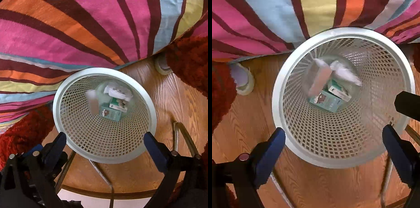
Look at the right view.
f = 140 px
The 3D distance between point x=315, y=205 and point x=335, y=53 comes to 0.698 m.
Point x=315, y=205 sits 0.581 m from the camera.
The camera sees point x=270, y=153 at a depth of 0.089 m.
